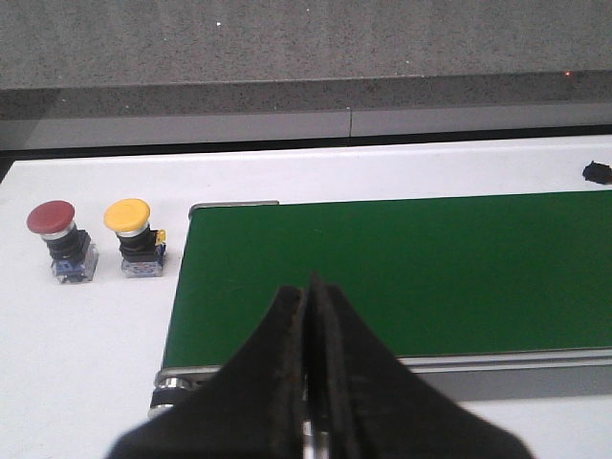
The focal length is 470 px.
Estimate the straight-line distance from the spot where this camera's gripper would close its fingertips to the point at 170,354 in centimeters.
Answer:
22.9

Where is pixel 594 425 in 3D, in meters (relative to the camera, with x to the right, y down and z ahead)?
(0.211, 0.158, 0.348)

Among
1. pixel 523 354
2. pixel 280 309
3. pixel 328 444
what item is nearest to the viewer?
pixel 328 444

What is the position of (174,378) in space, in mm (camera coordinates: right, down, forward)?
(-85, 108, 305)

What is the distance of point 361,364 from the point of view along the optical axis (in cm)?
7.6

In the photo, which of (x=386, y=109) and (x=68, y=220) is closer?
(x=68, y=220)

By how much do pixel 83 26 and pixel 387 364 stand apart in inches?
26.83

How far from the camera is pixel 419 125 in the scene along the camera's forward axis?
0.58 metres

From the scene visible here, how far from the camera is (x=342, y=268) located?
1.204 feet

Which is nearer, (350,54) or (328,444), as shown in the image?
(328,444)

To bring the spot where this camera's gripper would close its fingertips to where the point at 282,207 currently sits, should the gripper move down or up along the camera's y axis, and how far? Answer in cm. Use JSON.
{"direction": "up", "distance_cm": 3.6}

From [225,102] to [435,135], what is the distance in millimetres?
262

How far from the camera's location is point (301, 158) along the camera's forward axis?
0.57 meters

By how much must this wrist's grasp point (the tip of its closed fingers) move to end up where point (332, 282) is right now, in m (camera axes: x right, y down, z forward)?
(0.020, 0.022, 0.242)

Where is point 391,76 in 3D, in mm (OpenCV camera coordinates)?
(93, -147, 520)

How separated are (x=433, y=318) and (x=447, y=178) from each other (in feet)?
0.81

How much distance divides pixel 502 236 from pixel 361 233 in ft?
0.37

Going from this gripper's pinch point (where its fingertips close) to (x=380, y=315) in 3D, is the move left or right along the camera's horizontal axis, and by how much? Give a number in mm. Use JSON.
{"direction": "right", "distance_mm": 53}

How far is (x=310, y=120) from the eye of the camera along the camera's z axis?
0.56 meters

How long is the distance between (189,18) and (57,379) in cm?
46.9

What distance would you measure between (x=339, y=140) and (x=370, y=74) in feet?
0.31

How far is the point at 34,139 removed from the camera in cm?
56.7

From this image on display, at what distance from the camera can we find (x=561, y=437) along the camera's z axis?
343mm

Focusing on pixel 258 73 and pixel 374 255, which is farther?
pixel 258 73

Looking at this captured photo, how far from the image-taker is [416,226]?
0.40 meters

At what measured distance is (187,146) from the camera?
585 millimetres

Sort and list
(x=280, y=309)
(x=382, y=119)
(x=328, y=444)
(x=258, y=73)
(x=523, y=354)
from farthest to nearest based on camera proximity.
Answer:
(x=382, y=119)
(x=258, y=73)
(x=523, y=354)
(x=280, y=309)
(x=328, y=444)
